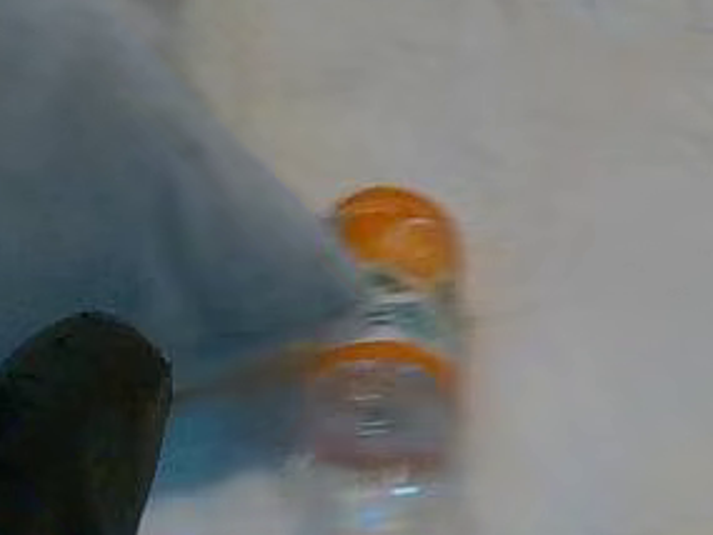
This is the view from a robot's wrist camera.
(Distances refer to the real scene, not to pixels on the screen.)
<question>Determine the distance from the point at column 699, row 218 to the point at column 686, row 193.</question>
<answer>The distance is about 2.1 cm.</answer>
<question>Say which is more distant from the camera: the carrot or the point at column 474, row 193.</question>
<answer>This photo doesn't show any carrot.</answer>
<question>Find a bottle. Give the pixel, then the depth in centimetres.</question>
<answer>column 379, row 448, 31.5 cm</answer>
